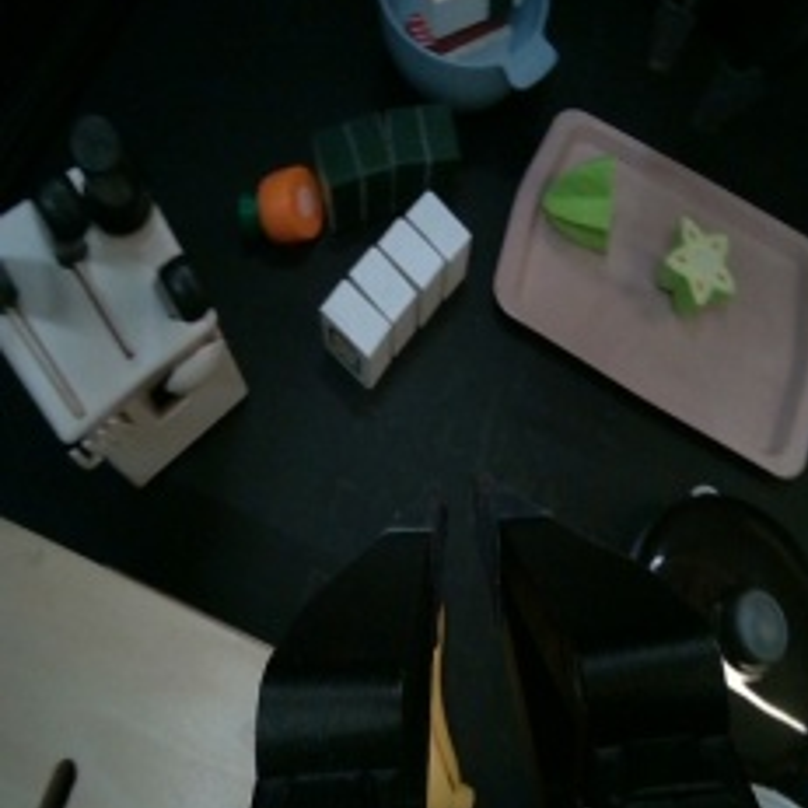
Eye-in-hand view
the starfruit near [697, 267] broader than 70 millimetres
Answer: No.
Between the starfruit near [697, 267] and the wooden board near [141, 722], how far is it? Roughly is fine. Say it as you would aloud.
Answer: Three hundred twenty-eight millimetres.
What's the camera depth reading for the starfruit near [697, 267]? Roughly is fine. Say it as you would aloud.
Answer: Three hundred thirty-one millimetres.
Tell me the distance from the viewpoint to the wooden board near [141, 722]. Roughly is fine. Say it as you would aloud.
Answer: One hundred seventy-seven millimetres.
